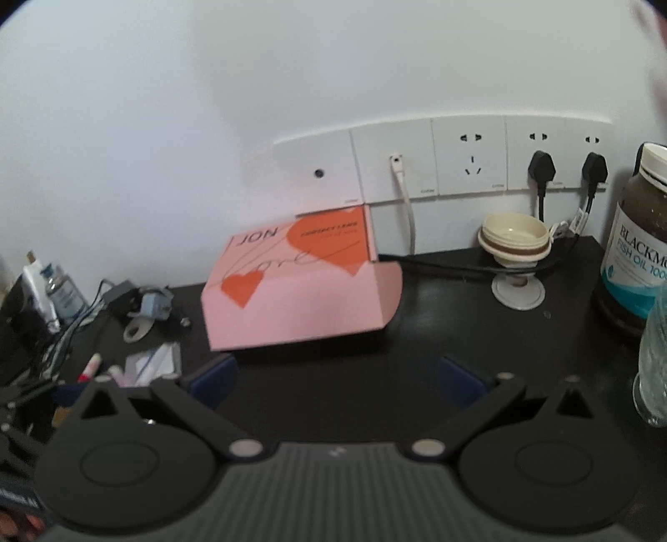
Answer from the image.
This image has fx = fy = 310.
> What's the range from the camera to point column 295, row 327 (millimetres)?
Point column 295, row 327 has a depth from the camera of 268 millimetres.
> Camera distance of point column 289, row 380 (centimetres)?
Looking through the camera, point column 289, row 380 is about 25.9 centimetres away.
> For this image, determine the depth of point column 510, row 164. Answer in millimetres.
Relative to the camera, point column 510, row 164 sits at a depth of 285 millimetres.
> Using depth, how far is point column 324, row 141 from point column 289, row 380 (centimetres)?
The distance of point column 324, row 141 from point column 289, row 380 is about 24.0 centimetres.
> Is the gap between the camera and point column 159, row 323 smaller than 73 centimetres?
Yes.
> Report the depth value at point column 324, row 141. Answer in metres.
Point column 324, row 141 lies at roughly 0.301 metres from the camera.
